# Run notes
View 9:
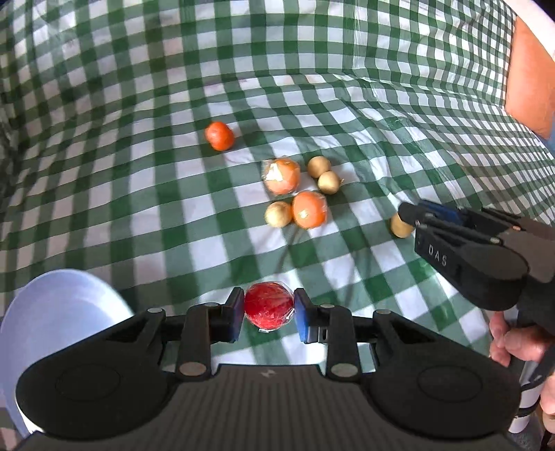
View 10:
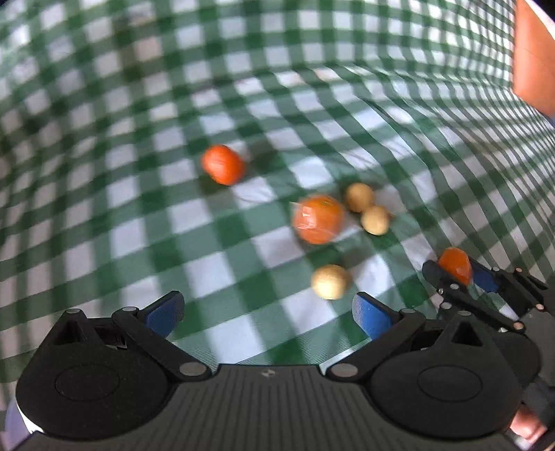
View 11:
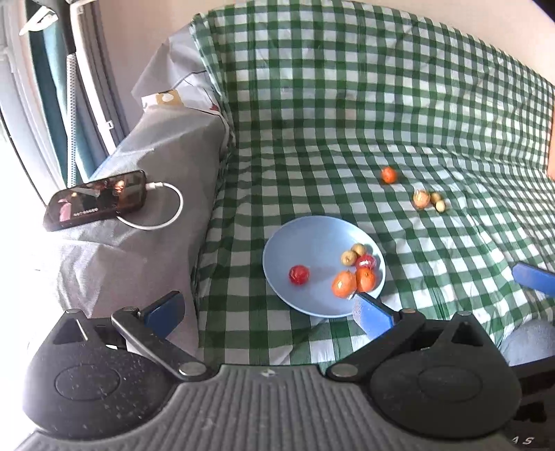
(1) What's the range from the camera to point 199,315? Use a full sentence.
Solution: Point 199,315 sits 13.4 inches from the camera.
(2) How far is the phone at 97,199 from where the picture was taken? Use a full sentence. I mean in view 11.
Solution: Seen from the camera, the phone at 97,199 lies at a depth of 10.7 inches.
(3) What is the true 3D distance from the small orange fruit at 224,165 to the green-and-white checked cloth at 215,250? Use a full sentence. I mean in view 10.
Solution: A string stretched from the small orange fruit at 224,165 to the green-and-white checked cloth at 215,250 would measure 2.8 inches.
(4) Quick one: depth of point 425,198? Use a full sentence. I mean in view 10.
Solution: The z-distance from the camera to point 425,198 is 9.1 inches.
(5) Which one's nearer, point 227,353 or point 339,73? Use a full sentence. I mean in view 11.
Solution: For point 227,353 versus point 339,73, closer to the camera is point 227,353.
